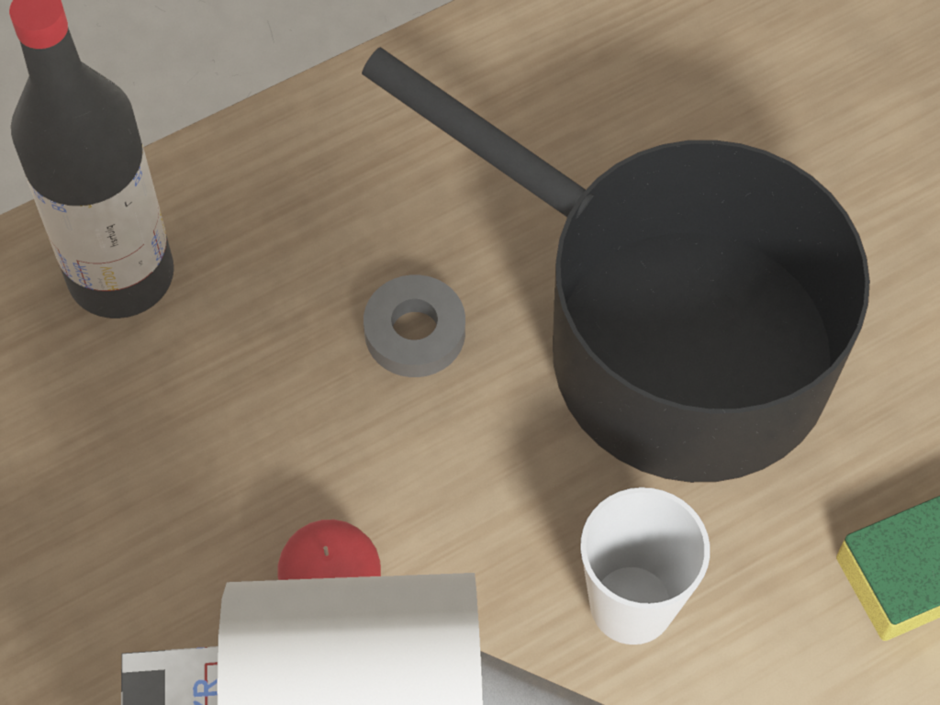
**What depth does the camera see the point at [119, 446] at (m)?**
1.29 meters

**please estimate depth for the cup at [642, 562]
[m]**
1.24 meters

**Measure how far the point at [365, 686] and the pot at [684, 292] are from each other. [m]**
0.73 meters

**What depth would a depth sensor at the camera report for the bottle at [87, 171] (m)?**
1.17 meters

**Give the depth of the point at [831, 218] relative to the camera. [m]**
1.26 meters

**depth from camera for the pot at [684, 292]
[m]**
1.34 meters

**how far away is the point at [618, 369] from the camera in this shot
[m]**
1.31 meters

